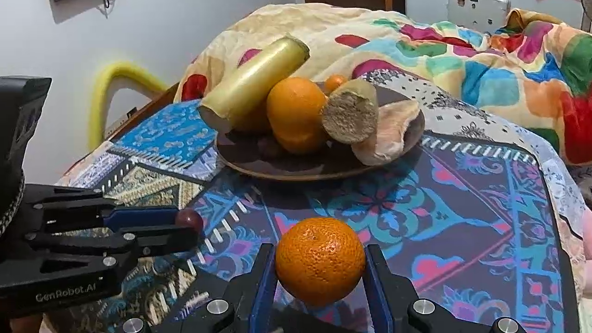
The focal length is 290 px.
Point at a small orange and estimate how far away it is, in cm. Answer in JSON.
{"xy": [319, 258], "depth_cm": 10.3}
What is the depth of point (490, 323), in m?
0.118
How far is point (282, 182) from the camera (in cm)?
22.5
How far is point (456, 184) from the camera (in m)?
0.201
